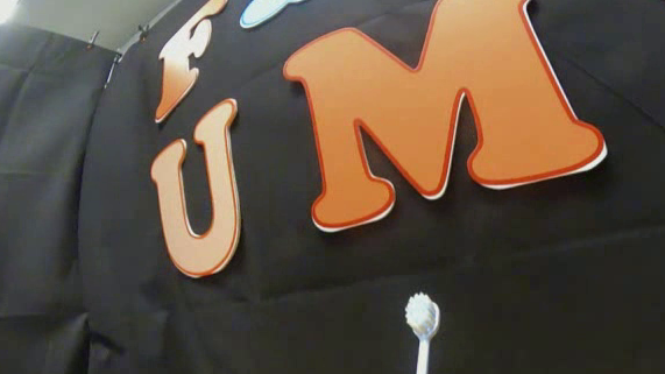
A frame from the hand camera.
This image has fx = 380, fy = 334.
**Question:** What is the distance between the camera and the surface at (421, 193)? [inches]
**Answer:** About 16.6 inches.

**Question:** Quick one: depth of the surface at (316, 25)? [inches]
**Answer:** About 22.5 inches.

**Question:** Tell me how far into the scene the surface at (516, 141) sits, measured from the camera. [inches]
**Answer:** About 14.4 inches.

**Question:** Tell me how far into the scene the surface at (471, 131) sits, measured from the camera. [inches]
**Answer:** About 15.8 inches.

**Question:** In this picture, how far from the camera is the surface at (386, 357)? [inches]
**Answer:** About 16.7 inches.

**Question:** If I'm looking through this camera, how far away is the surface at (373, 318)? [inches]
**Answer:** About 17.4 inches.

